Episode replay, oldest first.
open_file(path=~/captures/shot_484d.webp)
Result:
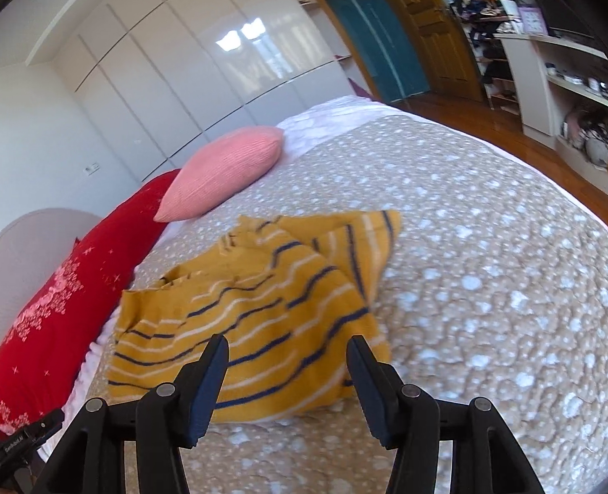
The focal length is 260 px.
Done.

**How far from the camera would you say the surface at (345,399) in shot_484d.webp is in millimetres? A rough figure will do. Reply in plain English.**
From the lens, the surface at (345,399) in shot_484d.webp is about 168 mm away.

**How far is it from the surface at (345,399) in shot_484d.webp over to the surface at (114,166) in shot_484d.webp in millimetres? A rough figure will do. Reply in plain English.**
The distance of the surface at (345,399) in shot_484d.webp from the surface at (114,166) in shot_484d.webp is about 2714 mm.

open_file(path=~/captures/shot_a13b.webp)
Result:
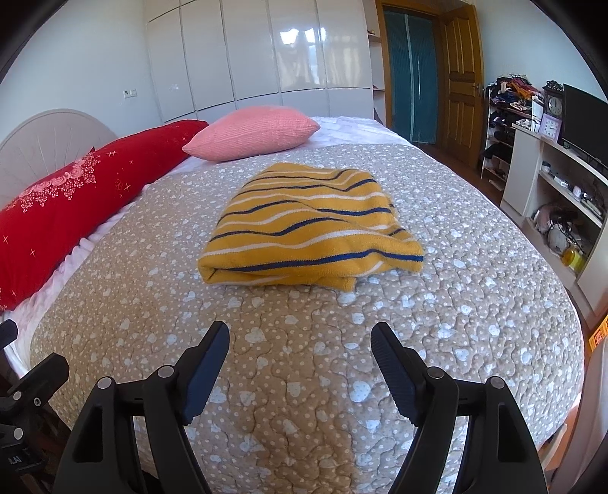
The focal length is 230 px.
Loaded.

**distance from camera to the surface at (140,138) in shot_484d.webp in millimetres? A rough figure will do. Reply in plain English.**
The surface at (140,138) in shot_484d.webp lies at roughly 1920 mm from the camera.

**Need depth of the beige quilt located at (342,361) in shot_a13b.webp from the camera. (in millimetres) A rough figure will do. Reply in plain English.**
The beige quilt located at (342,361) in shot_a13b.webp has a depth from the camera of 173 mm.

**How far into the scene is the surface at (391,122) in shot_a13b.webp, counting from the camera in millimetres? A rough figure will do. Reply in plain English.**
Along the camera's viewing axis, the surface at (391,122) in shot_a13b.webp is 2459 mm out.

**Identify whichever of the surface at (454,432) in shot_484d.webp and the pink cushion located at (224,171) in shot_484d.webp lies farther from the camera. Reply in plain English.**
Between the pink cushion located at (224,171) in shot_484d.webp and the surface at (454,432) in shot_484d.webp, the one that lies farther from the camera is the pink cushion located at (224,171) in shot_484d.webp.

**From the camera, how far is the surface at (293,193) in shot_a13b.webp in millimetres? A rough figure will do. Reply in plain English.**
Seen from the camera, the surface at (293,193) in shot_a13b.webp lies at a depth of 272 mm.

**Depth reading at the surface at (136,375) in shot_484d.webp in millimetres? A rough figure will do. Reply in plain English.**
The range from the camera to the surface at (136,375) in shot_484d.webp is 248 mm.

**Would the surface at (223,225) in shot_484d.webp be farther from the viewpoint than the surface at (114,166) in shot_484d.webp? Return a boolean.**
false

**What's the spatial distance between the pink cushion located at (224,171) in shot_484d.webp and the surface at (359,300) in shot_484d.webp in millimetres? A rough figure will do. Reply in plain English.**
Going straight from the pink cushion located at (224,171) in shot_484d.webp to the surface at (359,300) in shot_484d.webp covers 563 mm.

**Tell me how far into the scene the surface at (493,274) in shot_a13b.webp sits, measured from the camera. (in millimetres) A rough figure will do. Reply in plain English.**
The distance between the lens and the surface at (493,274) in shot_a13b.webp is 208 mm.

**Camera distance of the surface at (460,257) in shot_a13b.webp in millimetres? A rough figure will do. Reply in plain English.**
The surface at (460,257) in shot_a13b.webp lies at roughly 240 mm from the camera.

